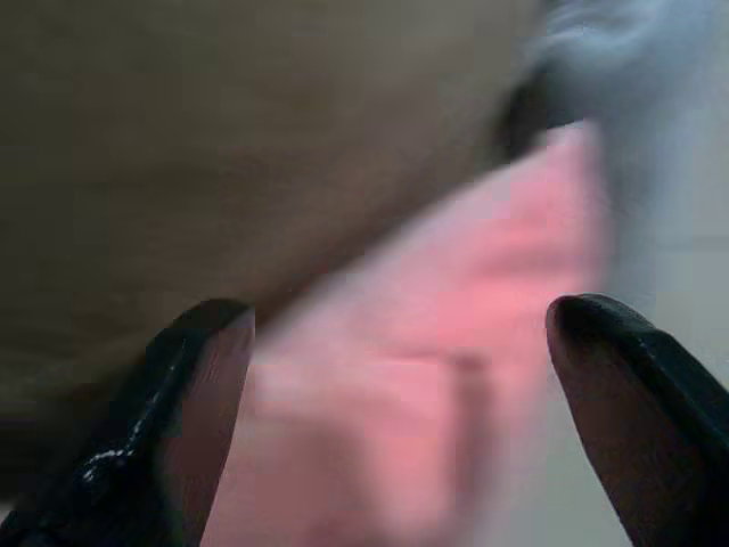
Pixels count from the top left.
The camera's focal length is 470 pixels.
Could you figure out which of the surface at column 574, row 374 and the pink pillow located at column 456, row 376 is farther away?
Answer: pink pillow located at column 456, row 376
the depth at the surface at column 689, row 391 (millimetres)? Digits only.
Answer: 65
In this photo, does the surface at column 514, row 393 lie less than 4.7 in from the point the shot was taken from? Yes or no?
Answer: No
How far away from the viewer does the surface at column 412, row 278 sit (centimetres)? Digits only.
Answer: 17.5
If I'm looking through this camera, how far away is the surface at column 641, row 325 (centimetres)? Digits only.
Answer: 8.1
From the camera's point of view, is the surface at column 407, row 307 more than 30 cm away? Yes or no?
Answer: No
